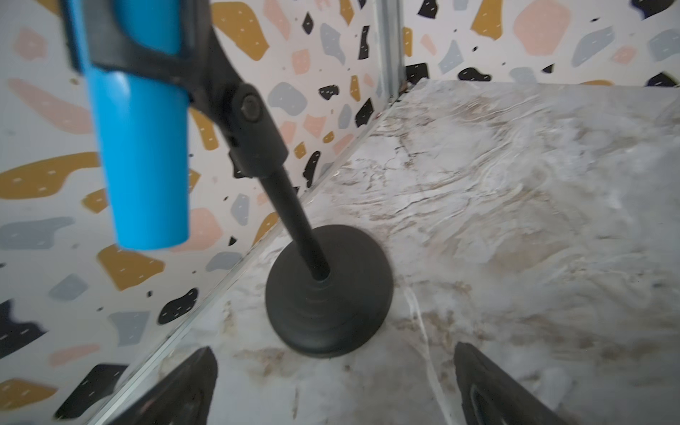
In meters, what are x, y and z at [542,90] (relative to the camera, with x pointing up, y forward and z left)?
(0.150, 0.329, -0.267)

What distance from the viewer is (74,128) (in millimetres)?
186

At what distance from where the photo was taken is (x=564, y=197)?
21.8 centimetres

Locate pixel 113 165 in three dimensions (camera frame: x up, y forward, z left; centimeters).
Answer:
(1.3, 7.3, 6.9)

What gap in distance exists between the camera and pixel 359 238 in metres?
0.226

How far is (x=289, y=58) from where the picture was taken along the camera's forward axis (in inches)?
12.11

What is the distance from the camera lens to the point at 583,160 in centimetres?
23.9

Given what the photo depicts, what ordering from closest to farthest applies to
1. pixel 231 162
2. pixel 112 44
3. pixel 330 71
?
pixel 112 44, pixel 231 162, pixel 330 71

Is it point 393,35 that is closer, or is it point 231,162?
point 231,162

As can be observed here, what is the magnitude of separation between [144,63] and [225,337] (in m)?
0.207

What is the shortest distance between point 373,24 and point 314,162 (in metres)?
0.229

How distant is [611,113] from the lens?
0.890 feet

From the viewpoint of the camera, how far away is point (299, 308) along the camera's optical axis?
0.626ft

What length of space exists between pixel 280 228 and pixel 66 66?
203 mm

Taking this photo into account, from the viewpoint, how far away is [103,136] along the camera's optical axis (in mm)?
71

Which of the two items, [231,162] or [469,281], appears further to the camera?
[231,162]

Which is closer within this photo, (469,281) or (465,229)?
(469,281)

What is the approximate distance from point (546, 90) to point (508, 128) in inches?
3.61

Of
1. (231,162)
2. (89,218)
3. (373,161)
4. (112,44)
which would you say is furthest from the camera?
(373,161)

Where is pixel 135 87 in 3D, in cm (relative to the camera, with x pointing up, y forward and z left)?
(3.2, 6.8, 5.7)

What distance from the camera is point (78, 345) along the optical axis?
217 mm

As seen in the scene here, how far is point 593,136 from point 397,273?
0.250 metres

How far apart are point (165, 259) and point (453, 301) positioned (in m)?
0.290
